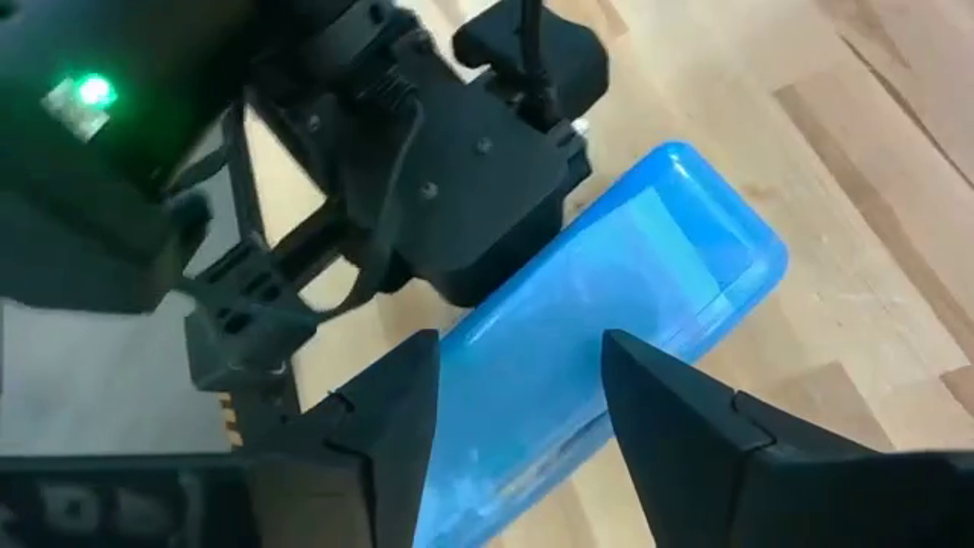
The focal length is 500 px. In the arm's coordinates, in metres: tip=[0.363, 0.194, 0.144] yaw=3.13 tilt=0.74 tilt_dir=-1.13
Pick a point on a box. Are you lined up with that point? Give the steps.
Box: pixel (641, 261)
Going straight down, the gripper lands at: (546, 365)
Error right in the image ≈ 0.024 m
Error up in the image ≈ 0.024 m
Image right, in the arm's axes = (cos(yaw), sin(yaw)) = (cos(3.13), sin(3.13)) = (-1.000, 0.012)
Image up, in the arm's axes = (-sin(yaw), cos(yaw)) = (-0.012, -1.000)
Move = error right × image right + error up × image up = 0.024 × (-1.000, 0.012) + 0.024 × (-0.012, -1.000) = (-0.024, -0.024) m
Target = tip + move = (0.363, 0.194) + (-0.024, -0.024) = (0.339, 0.170) m
Distance to move = √((-0.024)² + (-0.024)²) = 0.034 m
Lined up (within 0.02 m)? 0.034 ≥ 0.02, so no
